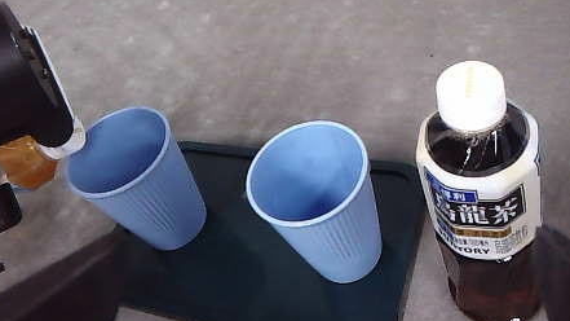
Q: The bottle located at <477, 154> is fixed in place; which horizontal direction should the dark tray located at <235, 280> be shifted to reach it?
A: right
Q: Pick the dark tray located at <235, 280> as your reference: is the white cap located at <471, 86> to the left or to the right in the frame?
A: right
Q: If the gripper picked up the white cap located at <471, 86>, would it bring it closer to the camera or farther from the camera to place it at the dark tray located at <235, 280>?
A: farther
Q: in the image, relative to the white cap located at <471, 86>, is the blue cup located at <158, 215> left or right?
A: left
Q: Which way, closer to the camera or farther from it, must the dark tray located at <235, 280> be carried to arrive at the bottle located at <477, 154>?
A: closer
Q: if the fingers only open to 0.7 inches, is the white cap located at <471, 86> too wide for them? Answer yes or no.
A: yes
